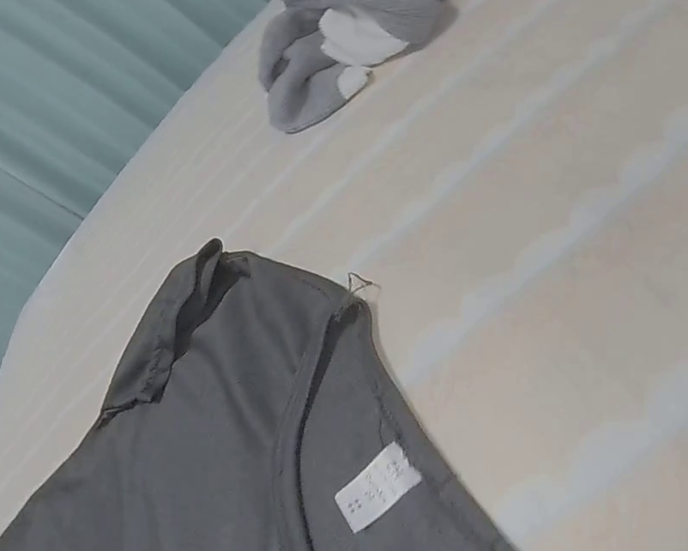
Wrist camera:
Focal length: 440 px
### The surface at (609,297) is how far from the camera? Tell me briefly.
It's about 15.2cm away.

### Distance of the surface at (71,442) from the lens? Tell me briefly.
It's about 35.6cm away.

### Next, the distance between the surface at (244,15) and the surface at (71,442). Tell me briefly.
About 145.3cm.

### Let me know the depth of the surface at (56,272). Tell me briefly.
Maybe 111.2cm.

